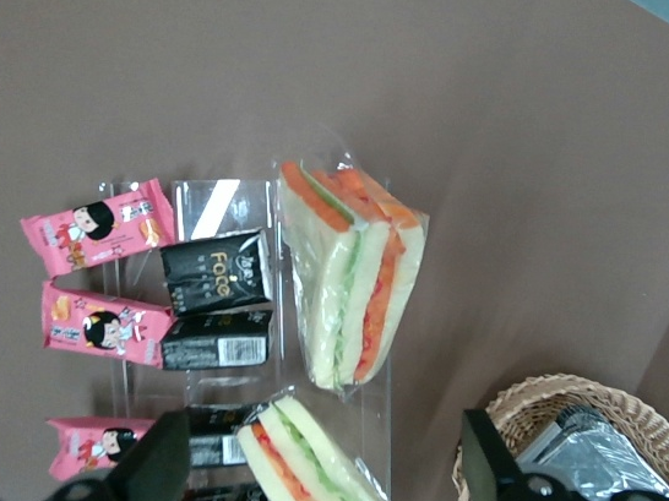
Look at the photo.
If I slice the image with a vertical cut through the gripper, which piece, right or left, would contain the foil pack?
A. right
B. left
A
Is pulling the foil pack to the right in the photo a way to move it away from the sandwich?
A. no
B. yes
B
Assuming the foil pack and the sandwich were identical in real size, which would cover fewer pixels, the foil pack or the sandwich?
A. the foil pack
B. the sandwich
A
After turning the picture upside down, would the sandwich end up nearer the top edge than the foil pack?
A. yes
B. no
B
